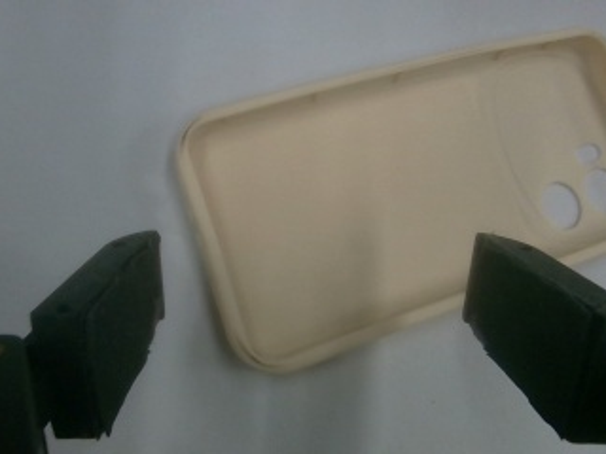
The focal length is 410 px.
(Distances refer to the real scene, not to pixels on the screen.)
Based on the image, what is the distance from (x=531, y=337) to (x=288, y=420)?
75 millimetres

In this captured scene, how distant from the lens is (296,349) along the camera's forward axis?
128mm

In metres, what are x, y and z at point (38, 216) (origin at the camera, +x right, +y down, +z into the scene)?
(-0.079, -0.003, 0.118)

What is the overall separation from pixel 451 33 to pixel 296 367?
13.6 cm

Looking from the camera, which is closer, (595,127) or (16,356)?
(16,356)

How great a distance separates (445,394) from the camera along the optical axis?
0.137 meters

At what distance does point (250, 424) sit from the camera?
0.122 metres

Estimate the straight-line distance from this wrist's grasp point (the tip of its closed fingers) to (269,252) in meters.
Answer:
0.022

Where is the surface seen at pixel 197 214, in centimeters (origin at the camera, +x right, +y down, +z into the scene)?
(-3.3, -0.4, 12.6)

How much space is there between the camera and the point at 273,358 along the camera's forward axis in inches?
4.95

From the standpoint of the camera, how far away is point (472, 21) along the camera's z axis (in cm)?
16.3

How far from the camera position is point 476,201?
15.0cm

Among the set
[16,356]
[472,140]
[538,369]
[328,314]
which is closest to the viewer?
[16,356]

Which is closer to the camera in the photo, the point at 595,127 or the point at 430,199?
the point at 430,199

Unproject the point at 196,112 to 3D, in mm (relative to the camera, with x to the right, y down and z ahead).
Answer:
(-35, -38, 133)

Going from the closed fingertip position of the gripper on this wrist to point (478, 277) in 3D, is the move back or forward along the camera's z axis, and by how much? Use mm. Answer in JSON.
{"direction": "back", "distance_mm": 19}

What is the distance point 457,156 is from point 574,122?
54 mm

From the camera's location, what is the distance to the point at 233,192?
0.131 metres

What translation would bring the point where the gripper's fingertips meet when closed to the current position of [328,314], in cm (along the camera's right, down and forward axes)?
(0.7, 2.1, 1.9)

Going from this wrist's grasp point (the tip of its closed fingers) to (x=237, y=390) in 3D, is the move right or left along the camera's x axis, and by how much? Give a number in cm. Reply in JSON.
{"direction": "left", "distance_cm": 2.1}

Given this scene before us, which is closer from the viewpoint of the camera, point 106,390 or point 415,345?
point 106,390

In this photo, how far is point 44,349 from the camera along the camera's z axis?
0.061m

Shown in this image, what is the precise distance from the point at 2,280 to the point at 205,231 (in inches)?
2.35

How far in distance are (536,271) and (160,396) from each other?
102mm

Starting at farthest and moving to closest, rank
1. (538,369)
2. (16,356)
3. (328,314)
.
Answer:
(328,314), (538,369), (16,356)

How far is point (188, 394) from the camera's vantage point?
119mm
